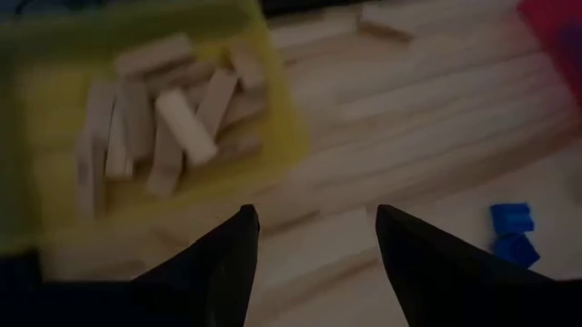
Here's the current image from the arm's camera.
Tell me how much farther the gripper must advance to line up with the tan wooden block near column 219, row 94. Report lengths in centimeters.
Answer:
20.2 centimeters
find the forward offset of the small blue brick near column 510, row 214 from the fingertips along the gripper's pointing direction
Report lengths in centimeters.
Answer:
19.4 centimeters
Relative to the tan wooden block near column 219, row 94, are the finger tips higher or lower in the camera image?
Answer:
Lower
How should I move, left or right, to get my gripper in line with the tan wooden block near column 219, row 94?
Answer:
Left
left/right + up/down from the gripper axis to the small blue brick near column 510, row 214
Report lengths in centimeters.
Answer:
Right by 23.4 centimeters, down by 10.8 centimeters
